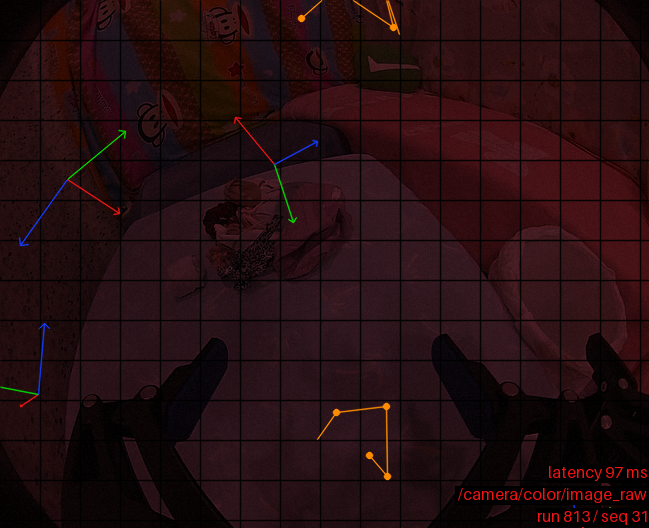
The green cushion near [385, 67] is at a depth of 93.1 cm.
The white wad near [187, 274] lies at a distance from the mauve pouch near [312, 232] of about 17.9 cm.
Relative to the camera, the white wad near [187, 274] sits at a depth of 29.4 cm.
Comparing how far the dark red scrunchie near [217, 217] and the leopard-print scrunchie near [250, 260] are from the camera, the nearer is the leopard-print scrunchie.
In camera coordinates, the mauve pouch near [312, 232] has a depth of 28.0 cm.
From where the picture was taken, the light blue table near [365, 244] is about 33.6 cm away.
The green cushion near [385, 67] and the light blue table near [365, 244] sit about 115.2 cm from each other.
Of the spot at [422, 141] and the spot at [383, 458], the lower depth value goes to the spot at [383, 458].
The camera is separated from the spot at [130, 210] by 76.2 cm.
